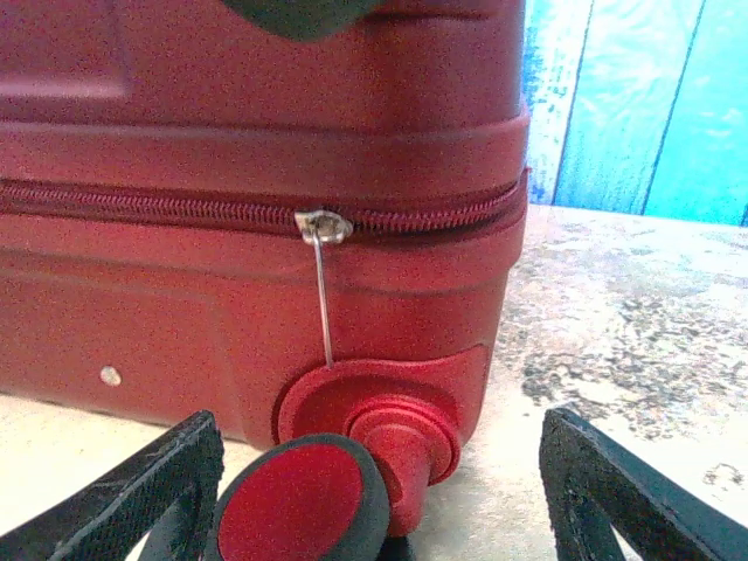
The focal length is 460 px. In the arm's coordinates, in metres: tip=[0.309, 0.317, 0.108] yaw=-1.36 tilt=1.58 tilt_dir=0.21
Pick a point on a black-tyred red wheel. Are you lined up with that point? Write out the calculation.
Black-tyred red wheel: at (298, 508)
Going straight down, the gripper lands at: (383, 513)
Error right in the image ~ -0.020 m
Error up in the image ~ 0.000 m
Image right, in the arm's axes = (cos(yaw), sin(yaw)) = (cos(-1.36), sin(-1.36)) = (0.209, -0.978)
Image up, in the arm's axes = (-sin(yaw), cos(yaw)) = (0.978, 0.209)
Move = error right * image right + error up * image up = -0.020 * (0.209, -0.978) + 0.000 * (0.978, 0.209) = (-0.004, 0.020) m
New position = tip + move = (0.309, 0.317) + (-0.004, 0.020) = (0.305, 0.337) m
Distance to move = sqrt((-0.004)**2 + 0.020**2) = 0.02040 m
Lined up (within 0.02 m)? 0.02040 >= 0.02, so no
